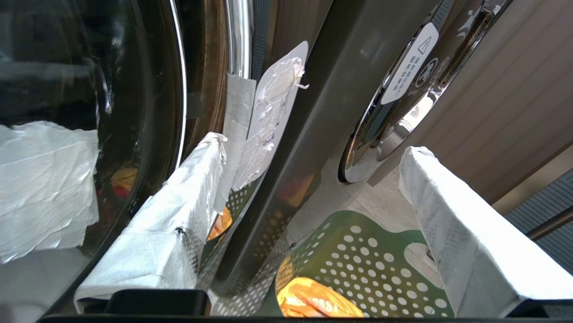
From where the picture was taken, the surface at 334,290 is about 62.5 cm away.
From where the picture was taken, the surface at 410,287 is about 52.5 cm away.
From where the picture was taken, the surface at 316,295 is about 60.8 cm away.
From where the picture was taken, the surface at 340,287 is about 61.2 cm away.
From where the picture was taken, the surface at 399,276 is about 53.1 cm away.
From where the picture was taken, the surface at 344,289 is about 60.9 cm away.
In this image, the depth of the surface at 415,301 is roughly 52.6 cm.
